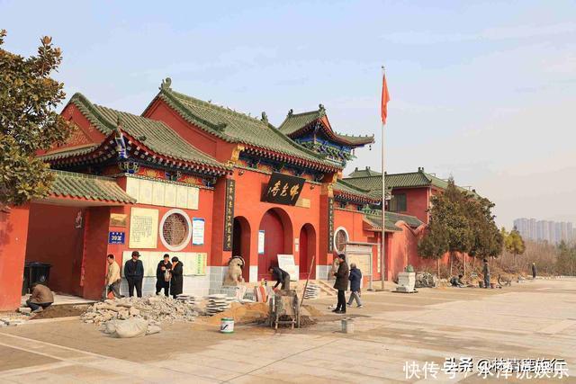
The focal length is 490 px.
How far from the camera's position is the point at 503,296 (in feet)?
69.9

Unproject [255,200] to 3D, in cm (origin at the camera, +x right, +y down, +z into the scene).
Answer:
(-126, 31, 1856)

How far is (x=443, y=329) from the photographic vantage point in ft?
35.0

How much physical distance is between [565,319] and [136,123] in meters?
14.9

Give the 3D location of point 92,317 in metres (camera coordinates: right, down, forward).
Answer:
(-4.33, 2.79, 10.75)

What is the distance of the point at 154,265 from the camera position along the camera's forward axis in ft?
49.0

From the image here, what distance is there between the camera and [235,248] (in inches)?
755

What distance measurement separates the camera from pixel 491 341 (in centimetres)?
925

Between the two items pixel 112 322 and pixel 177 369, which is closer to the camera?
pixel 177 369

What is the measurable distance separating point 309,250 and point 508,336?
1249 centimetres

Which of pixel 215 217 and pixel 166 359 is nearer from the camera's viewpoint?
pixel 166 359

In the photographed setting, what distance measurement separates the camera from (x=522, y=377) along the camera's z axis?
646 centimetres

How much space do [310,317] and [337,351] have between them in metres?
3.66

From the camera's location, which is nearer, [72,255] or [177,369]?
[177,369]

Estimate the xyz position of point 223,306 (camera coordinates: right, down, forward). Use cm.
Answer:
(-160, 284, 1207)

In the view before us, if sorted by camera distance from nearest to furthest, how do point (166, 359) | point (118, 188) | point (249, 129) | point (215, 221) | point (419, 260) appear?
1. point (166, 359)
2. point (118, 188)
3. point (215, 221)
4. point (249, 129)
5. point (419, 260)

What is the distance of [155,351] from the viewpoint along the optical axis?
773 cm

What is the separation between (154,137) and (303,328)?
9668 millimetres

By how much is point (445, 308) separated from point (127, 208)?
33.6ft

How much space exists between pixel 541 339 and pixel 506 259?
4244 centimetres

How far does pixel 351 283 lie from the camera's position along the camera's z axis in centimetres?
1504

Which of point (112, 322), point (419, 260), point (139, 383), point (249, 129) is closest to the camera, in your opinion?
point (139, 383)

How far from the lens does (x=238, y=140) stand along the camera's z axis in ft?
56.0
